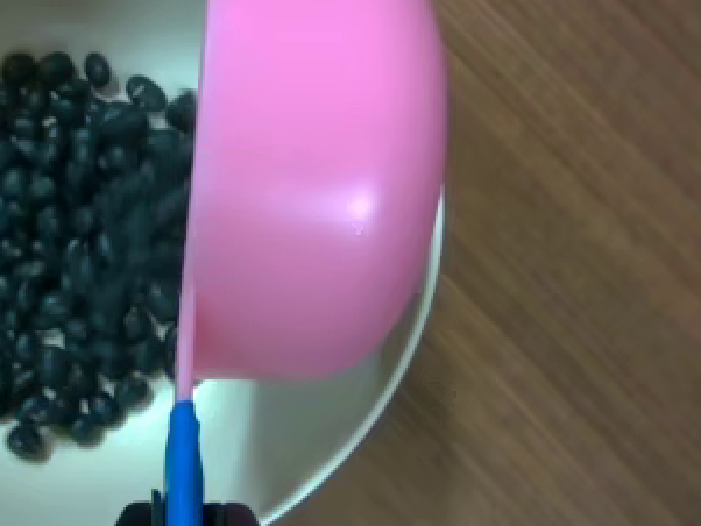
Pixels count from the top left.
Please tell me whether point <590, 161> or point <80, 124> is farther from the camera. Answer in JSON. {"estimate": "point <590, 161>"}
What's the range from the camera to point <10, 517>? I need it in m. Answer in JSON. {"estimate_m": 0.161}
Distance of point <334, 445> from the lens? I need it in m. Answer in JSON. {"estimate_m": 0.163}
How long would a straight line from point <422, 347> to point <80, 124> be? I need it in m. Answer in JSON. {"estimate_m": 0.144}
